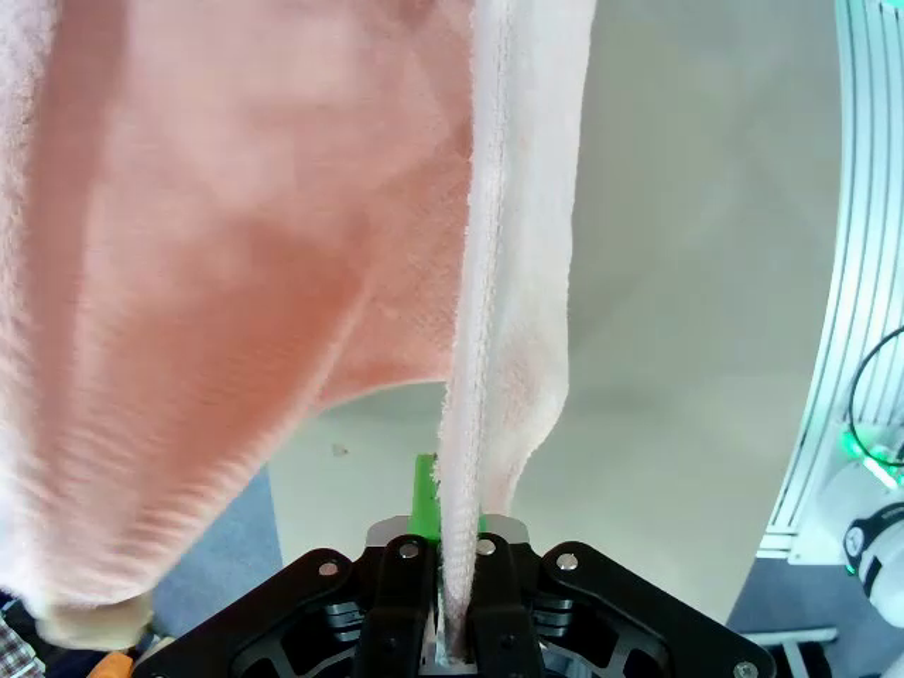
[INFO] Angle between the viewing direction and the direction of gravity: 20 deg
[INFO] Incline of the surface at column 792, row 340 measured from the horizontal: 0 deg
